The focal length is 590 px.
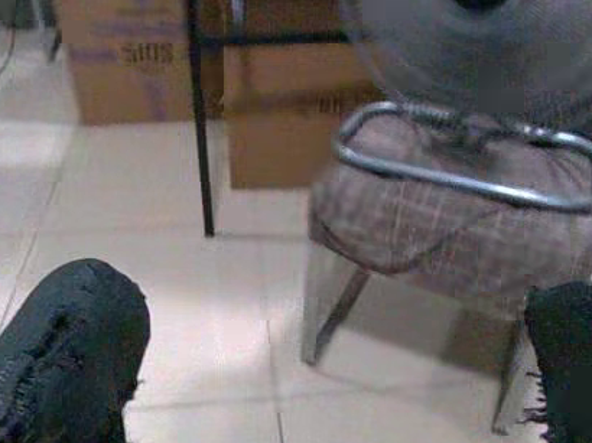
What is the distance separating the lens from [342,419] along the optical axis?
0.995 metres

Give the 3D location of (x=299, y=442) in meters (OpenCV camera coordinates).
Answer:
(0.006, 0.366, 0.959)

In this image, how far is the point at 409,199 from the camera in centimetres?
81.3

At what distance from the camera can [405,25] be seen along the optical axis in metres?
0.799

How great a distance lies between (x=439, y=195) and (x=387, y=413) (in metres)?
0.417

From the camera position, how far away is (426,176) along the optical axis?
32.80 inches

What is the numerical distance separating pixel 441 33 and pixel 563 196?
0.912 feet

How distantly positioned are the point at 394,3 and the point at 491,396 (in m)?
0.686

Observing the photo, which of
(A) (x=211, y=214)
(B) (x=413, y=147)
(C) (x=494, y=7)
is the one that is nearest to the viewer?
(C) (x=494, y=7)

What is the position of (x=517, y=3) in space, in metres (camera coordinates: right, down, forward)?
(0.263, -0.258, 0.708)

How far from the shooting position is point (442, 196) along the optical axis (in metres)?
0.811

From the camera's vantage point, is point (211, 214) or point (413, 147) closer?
point (413, 147)

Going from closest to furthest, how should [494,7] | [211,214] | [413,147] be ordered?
[494,7]
[413,147]
[211,214]

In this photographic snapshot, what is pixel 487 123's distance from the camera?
0.985 m

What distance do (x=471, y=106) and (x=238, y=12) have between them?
53.3 cm

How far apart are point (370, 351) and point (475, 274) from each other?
38.5cm

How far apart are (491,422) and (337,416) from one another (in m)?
0.265

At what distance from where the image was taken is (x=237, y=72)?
1365 mm

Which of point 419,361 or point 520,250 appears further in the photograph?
point 419,361

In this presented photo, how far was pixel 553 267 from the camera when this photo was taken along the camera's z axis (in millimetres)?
748

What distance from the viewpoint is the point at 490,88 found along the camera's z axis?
80.2cm

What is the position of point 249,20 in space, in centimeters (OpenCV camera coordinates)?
(-9.4, -40.1, 119.4)

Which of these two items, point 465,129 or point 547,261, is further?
point 465,129
